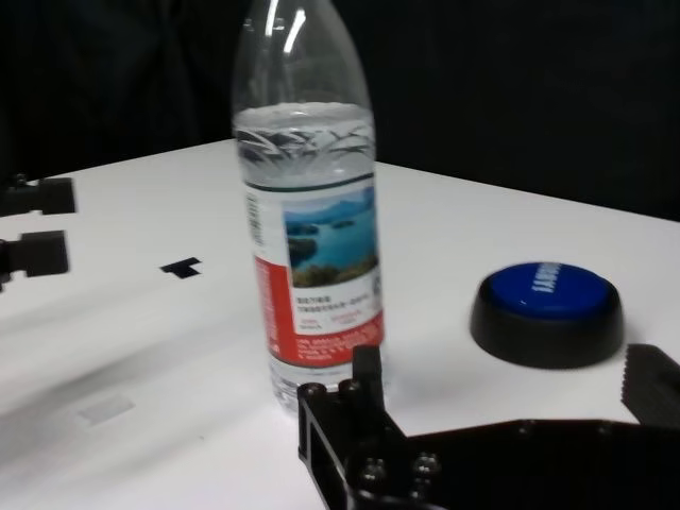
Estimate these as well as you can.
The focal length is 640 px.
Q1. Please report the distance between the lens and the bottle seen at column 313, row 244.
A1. Measured from the camera, the bottle seen at column 313, row 244 is 280 mm away.

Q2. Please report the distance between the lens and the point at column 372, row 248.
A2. Measured from the camera, the point at column 372, row 248 is 299 mm away.

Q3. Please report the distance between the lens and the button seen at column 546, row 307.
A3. Measured from the camera, the button seen at column 546, row 307 is 353 mm away.

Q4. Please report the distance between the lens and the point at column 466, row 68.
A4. Measured from the camera, the point at column 466, row 68 is 637 mm away.

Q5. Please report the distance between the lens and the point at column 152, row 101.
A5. Measured from the camera, the point at column 152, row 101 is 942 mm away.

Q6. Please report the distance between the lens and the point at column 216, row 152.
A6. Measured from the camera, the point at column 216, row 152 is 905 mm away.

